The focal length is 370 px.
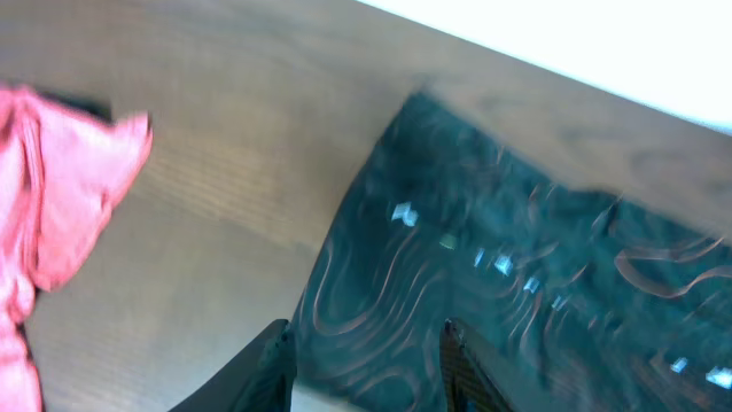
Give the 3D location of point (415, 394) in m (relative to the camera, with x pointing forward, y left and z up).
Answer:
(0.341, -0.046, -0.173)

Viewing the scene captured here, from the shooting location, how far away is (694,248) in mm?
431

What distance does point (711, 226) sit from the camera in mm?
445

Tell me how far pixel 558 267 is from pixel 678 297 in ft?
0.469

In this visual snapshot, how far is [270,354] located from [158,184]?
367 mm

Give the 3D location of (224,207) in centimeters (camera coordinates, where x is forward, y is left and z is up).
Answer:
(38.2, 14.5, -0.1)

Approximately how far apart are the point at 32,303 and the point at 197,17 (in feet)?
1.174

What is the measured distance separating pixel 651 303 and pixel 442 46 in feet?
1.288

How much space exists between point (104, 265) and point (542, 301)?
0.433m

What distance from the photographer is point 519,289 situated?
0.388 metres

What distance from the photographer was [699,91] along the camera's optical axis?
460 millimetres

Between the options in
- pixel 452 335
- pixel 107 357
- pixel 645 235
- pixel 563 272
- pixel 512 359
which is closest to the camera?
pixel 452 335

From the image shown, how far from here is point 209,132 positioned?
409mm

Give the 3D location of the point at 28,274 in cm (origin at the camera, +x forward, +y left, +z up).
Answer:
(32.9, 29.9, -6.1)

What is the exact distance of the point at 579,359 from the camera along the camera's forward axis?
1.215ft

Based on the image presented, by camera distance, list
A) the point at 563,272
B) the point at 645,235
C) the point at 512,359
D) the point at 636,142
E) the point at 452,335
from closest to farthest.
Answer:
1. the point at 452,335
2. the point at 512,359
3. the point at 563,272
4. the point at 645,235
5. the point at 636,142

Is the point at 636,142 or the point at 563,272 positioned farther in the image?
the point at 636,142

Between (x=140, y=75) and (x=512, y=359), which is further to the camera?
(x=140, y=75)

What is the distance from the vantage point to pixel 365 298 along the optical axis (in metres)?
0.366

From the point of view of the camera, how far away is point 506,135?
455 millimetres

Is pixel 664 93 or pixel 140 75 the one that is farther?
pixel 664 93

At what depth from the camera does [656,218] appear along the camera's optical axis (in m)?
0.440

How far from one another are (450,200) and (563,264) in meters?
0.142
